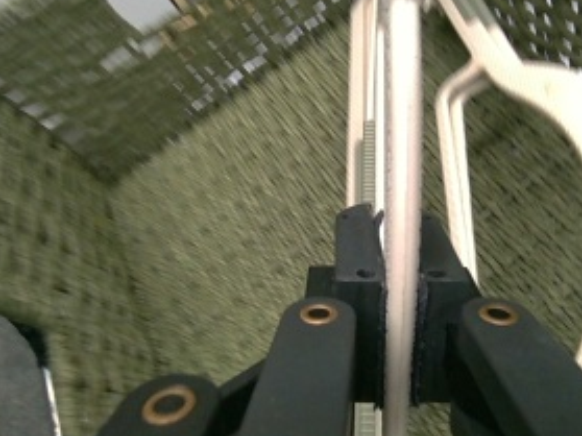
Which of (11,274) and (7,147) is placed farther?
(7,147)

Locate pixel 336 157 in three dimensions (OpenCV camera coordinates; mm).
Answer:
(27, -35, 260)

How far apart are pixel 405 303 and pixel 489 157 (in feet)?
0.576

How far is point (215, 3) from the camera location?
0.899ft

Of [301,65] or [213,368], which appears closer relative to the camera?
[213,368]

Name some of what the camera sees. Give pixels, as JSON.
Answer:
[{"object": "hanger", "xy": [399, 165]}]

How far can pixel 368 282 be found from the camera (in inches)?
3.00

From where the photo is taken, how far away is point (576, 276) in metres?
0.182

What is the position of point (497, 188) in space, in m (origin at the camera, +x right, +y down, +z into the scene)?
(0.101, -0.014, 0.213)

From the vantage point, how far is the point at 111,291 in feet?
0.804

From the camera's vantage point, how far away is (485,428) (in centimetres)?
6.2

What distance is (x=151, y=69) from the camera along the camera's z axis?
0.285 metres

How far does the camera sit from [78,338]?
19.7 centimetres

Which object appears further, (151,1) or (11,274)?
(151,1)

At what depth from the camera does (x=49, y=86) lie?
0.879 feet

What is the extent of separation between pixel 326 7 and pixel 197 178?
0.145 metres

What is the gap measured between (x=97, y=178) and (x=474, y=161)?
0.239 metres

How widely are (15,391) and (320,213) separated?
0.499 ft
